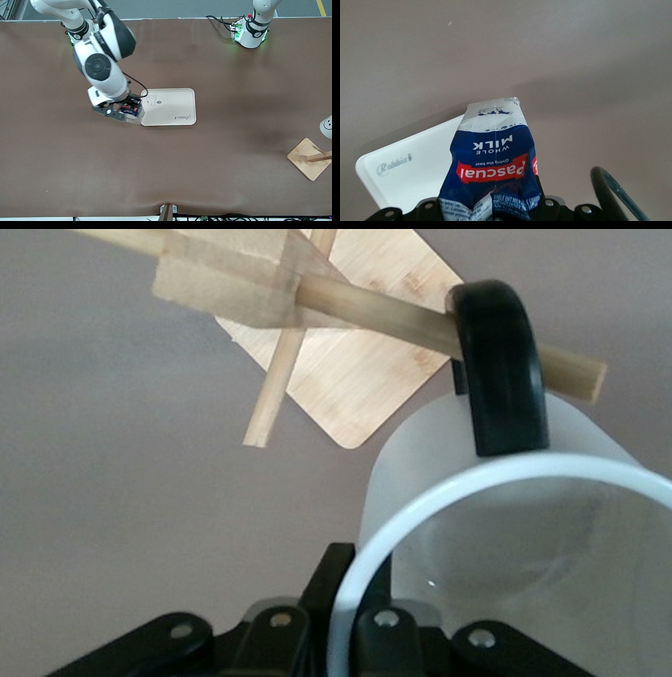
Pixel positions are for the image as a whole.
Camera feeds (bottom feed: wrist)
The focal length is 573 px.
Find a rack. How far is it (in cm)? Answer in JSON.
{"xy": [252, 280], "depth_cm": 13.2}
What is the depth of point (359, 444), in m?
0.458
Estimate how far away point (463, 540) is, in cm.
20.5
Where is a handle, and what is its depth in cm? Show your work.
Position in the image: (498, 368)
Opposite edges: (488, 281), (516, 451)
Apparent size = √((516 - 488)² + (451 - 281)²) = 172 px
Real size ≈ 3.9 cm
Depth = focal length × real size / apparent size = 573 × 3.9 / 172 = 13.0 cm
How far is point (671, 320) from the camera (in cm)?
45.8
